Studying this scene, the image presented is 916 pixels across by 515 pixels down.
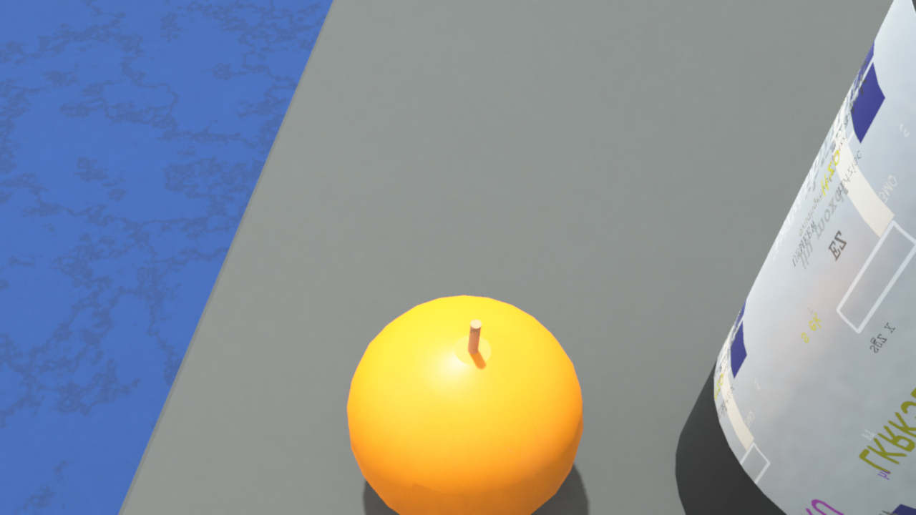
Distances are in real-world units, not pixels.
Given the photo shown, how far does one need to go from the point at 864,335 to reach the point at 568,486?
0.353ft

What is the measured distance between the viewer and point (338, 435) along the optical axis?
0.809 feet

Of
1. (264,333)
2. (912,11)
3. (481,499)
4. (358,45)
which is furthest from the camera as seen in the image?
(358,45)

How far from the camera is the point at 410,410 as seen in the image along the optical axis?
19.6cm

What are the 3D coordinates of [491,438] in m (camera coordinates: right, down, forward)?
(0.007, 0.041, 0.193)

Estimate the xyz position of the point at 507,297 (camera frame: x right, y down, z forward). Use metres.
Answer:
(0.016, 0.013, 0.284)

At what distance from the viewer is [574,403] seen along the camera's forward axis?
208mm

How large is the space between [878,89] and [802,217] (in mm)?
34

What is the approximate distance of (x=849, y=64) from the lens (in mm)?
384

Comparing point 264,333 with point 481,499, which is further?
point 264,333

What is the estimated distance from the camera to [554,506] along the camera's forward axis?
236 mm

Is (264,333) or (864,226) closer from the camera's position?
(864,226)

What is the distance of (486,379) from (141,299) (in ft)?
3.060

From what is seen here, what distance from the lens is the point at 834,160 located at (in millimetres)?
157

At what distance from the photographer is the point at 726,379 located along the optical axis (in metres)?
0.207

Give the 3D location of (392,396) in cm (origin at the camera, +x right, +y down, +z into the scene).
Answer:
(-1.5, 3.2, 19.9)

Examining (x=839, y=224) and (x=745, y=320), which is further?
(x=745, y=320)

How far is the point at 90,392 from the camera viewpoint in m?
0.954

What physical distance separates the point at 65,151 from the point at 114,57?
0.223 meters

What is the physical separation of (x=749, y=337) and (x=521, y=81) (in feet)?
0.643

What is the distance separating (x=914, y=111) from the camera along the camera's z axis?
133 mm

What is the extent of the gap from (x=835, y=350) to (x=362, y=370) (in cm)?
10.8

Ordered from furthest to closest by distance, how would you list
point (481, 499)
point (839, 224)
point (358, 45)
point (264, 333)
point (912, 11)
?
point (358, 45)
point (264, 333)
point (481, 499)
point (839, 224)
point (912, 11)
